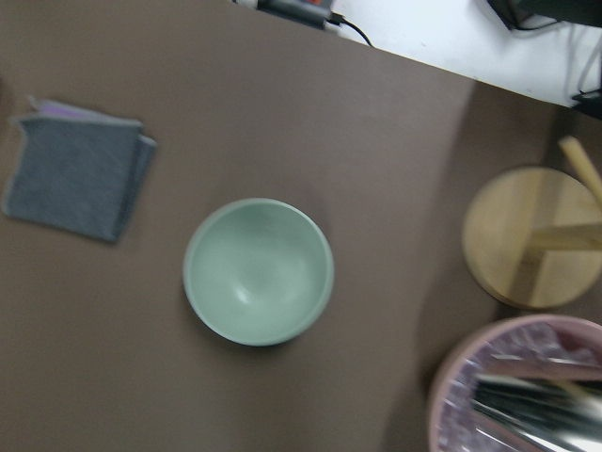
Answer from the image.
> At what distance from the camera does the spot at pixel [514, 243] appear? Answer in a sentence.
The spot at pixel [514, 243] sits about 17.8 inches away.
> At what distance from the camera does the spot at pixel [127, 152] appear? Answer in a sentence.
The spot at pixel [127, 152] sits about 17.7 inches away.
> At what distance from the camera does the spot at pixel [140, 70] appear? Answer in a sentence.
The spot at pixel [140, 70] sits about 18.4 inches away.
